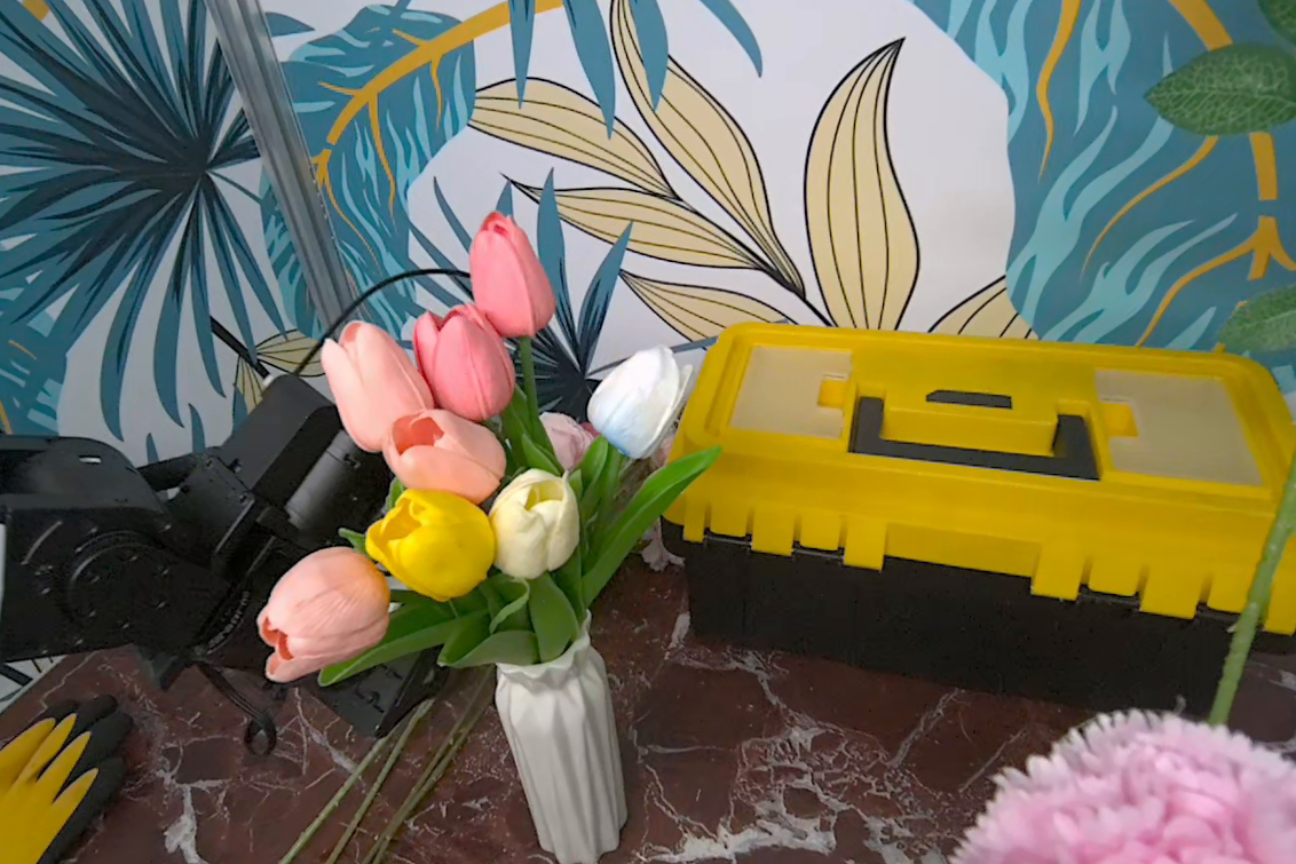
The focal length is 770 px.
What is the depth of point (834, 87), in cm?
52.5
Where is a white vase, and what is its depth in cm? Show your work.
Location: (553, 699)
Edges: (518, 764), (615, 734)
Size in the image = sqrt((615 - 518)**2 + (764 - 734)**2) = 102 px
Real size ~ 5.5 cm
Depth = focal length * real size / size in the image = 770 * 5.5 / 102 = 41.5 cm
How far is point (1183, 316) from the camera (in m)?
0.502
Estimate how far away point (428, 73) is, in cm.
67.1
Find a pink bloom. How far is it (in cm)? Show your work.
Location: (445, 456)
Edges: (389, 439), (503, 466)
Size in the image = sqrt((503 - 389)**2 + (466 - 439)**2) = 117 px
Real size ~ 4.3 cm
Depth = focal length * real size / size in the image = 770 * 4.3 / 117 = 28.3 cm
